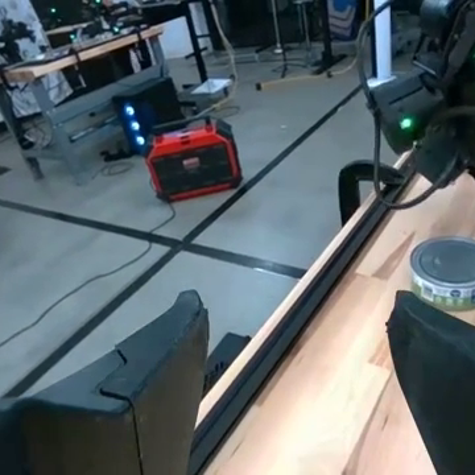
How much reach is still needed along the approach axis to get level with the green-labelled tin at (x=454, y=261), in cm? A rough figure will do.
31 cm

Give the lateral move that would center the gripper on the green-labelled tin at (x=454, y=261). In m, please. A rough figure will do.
right 0.19 m

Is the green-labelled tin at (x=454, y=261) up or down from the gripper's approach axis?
down

